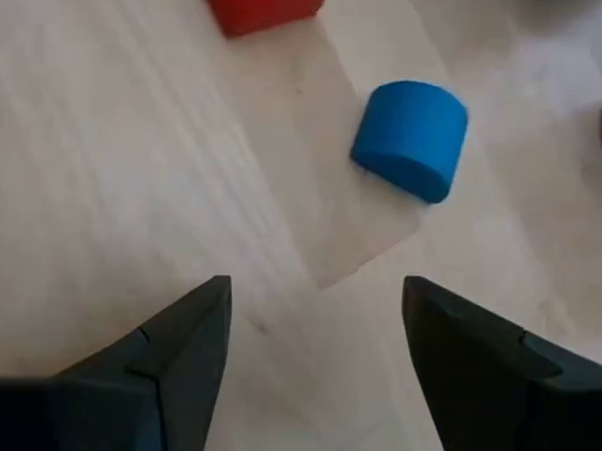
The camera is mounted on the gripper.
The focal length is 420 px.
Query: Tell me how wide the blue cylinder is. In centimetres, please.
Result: around 3.6 centimetres
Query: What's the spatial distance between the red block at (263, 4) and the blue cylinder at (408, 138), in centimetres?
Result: around 6.2 centimetres
